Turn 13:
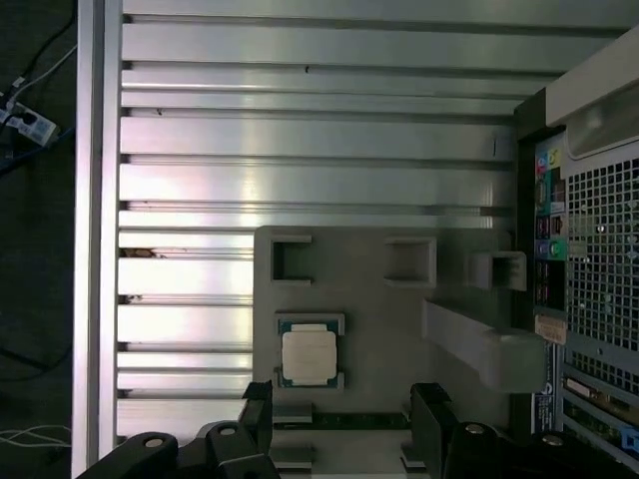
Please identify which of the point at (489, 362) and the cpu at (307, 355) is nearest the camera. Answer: The closer one is the point at (489, 362).
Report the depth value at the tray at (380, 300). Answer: It's about 32.9 cm away.
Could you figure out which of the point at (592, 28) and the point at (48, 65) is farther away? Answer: I think the point at (48, 65).
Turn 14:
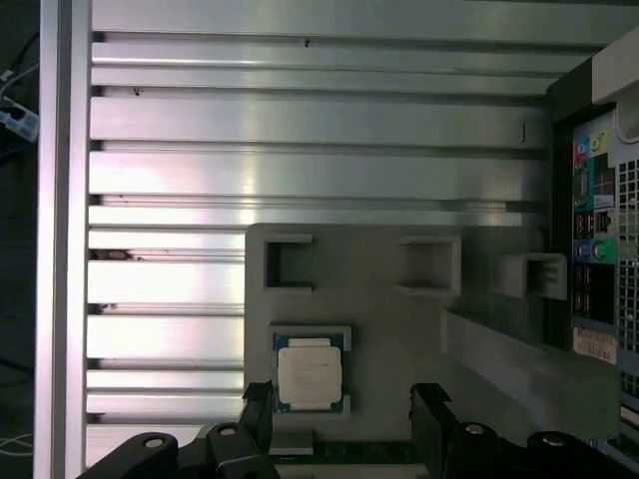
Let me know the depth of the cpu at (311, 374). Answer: It's 26.6 cm away.
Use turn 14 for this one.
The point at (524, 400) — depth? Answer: About 16.4 cm.
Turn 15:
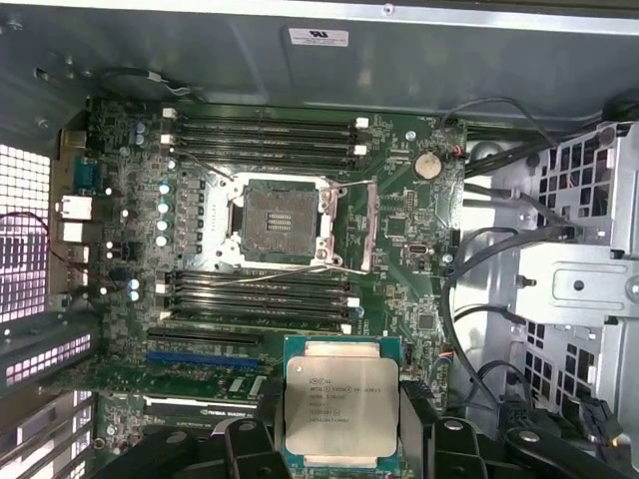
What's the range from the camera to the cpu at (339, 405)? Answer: Approximately 14.6 cm.
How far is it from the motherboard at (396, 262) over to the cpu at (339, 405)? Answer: Estimated: 18.4 cm.
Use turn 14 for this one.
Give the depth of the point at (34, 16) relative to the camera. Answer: 107.6 cm from the camera.
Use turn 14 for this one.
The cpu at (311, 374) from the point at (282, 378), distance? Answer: About 2.0 cm, straight-line.
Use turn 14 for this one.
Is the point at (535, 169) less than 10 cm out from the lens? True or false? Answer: False.
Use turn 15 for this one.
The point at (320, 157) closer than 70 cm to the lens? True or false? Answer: True.
